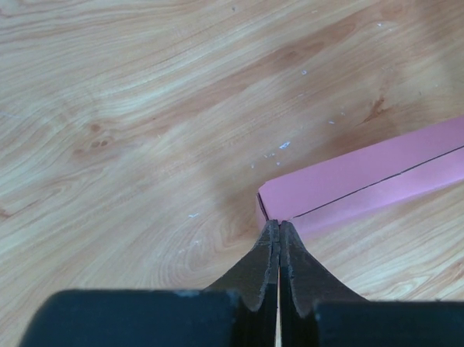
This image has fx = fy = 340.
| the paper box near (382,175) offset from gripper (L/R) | 4.9 cm right |
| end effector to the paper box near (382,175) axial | 2.5 cm |
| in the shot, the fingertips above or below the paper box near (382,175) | below |
